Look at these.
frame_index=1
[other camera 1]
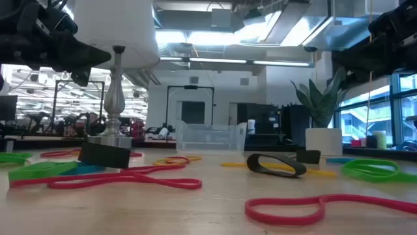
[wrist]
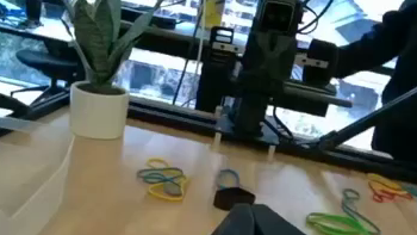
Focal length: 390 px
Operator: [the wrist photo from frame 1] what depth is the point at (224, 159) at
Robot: 25.9 inches
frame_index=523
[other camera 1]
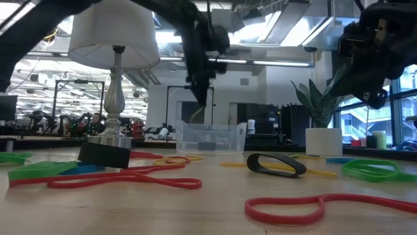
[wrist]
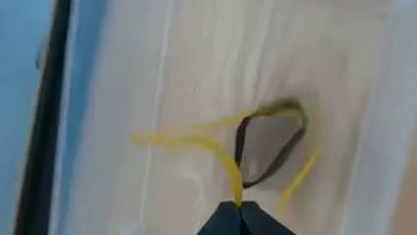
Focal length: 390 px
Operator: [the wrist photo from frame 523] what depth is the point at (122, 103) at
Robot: 9.3 inches
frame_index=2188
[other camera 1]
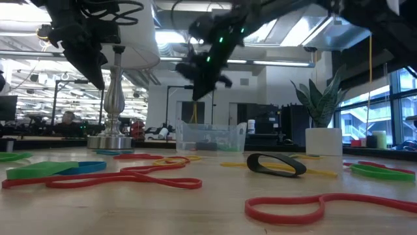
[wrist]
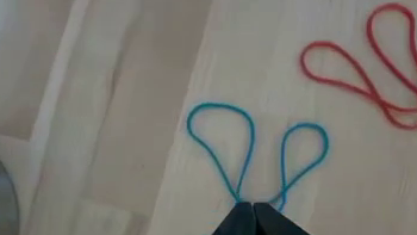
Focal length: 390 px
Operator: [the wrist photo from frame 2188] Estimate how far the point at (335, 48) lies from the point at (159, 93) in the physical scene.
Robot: 4.5 inches
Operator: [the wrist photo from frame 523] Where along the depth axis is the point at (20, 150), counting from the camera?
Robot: 10.0 inches
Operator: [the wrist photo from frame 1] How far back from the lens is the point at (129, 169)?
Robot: 21.6 inches
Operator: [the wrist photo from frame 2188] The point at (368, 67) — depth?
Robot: 9.6 inches
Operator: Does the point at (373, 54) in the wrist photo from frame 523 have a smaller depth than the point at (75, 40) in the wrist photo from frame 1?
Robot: yes
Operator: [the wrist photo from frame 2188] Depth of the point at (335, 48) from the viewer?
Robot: 9.7 inches
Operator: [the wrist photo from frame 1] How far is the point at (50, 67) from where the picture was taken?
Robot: 93.1 inches
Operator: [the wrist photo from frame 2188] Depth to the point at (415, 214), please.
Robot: 8.7 inches
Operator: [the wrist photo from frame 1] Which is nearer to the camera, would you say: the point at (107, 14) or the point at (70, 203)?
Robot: the point at (70, 203)
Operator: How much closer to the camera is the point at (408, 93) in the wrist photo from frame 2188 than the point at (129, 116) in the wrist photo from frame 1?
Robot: 21.4 inches
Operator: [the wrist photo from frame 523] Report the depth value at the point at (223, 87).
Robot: 8.7 inches
